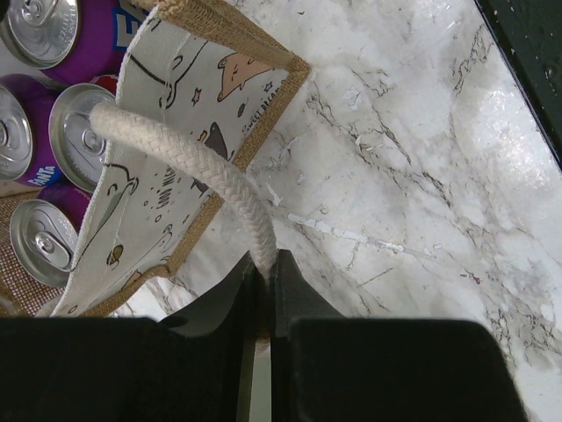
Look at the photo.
Question: camera to the point at (380, 119) distance pls
Answer: 23.7 centimeters.

Question: Please report the distance between the lens and the point at (261, 262).
Answer: 11.9 centimeters.

Question: What depth does the camera see the point at (335, 175) at?
Answer: 25.5 centimeters.

